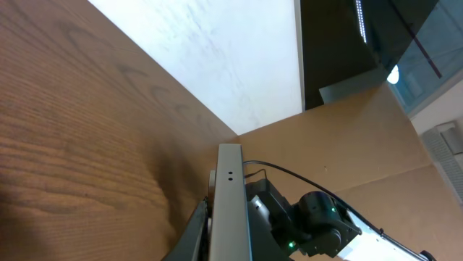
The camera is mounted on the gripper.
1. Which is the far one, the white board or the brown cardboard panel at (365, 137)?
The brown cardboard panel.
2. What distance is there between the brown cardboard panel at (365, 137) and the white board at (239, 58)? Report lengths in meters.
Approximately 0.727 meters.
